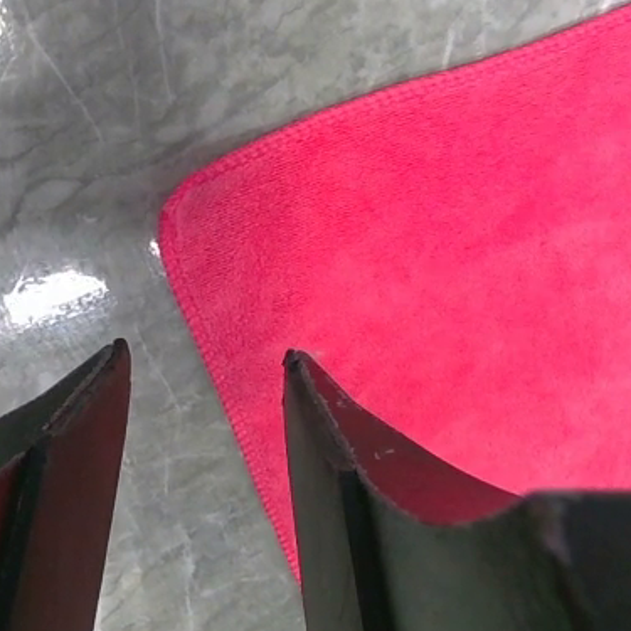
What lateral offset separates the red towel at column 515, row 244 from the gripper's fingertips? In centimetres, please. Maybe 10.8 centimetres to the right.
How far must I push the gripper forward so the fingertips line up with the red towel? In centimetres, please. 8.3 centimetres more.
